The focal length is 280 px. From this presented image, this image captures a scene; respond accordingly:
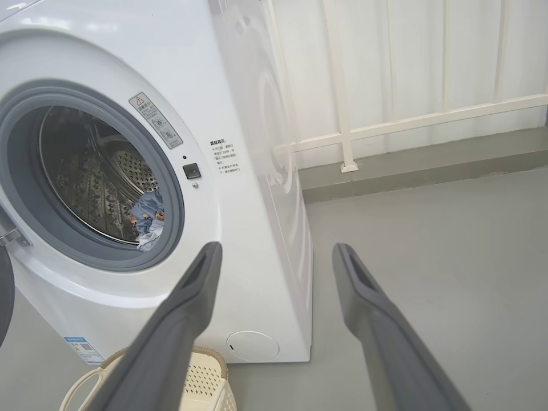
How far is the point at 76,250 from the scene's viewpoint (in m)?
0.527

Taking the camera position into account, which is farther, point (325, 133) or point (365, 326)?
point (325, 133)

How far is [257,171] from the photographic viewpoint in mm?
399

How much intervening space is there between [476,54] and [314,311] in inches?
46.34

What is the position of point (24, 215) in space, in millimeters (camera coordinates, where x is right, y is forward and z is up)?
(-465, 498, -18)

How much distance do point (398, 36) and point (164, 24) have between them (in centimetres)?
111.5

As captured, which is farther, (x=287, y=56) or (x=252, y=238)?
(x=287, y=56)

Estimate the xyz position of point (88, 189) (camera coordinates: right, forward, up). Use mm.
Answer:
(-507, 752, 44)

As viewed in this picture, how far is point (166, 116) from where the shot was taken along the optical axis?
386 millimetres

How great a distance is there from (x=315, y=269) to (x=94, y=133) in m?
0.765

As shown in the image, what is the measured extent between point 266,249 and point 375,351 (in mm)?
380

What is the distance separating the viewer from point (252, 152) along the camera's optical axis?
388mm

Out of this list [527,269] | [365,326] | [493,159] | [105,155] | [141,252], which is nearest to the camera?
[365,326]

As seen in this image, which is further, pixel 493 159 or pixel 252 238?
pixel 493 159

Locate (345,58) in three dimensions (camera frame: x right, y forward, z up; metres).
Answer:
(0.292, 1.200, 0.605)

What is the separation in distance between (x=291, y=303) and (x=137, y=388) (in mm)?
469

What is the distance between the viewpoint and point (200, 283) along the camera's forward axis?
0.086m

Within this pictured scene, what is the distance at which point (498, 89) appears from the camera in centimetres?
114.5

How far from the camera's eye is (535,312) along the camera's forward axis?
0.573 meters

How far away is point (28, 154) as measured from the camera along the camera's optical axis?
1.628ft

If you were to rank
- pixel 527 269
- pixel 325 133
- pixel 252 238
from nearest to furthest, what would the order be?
1. pixel 252 238
2. pixel 527 269
3. pixel 325 133

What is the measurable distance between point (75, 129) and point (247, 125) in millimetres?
609

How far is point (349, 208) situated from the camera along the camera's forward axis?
1172 millimetres
